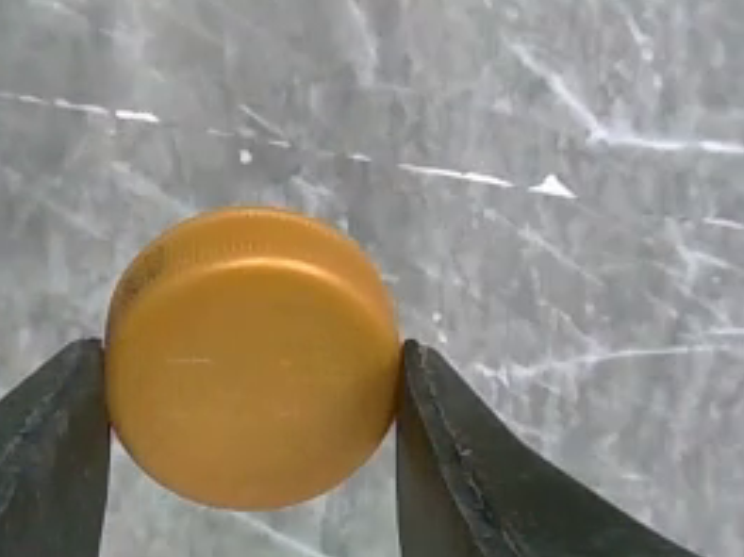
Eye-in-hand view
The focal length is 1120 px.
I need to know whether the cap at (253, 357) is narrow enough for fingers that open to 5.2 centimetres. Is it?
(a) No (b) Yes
b
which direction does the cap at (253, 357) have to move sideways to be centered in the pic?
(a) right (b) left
a
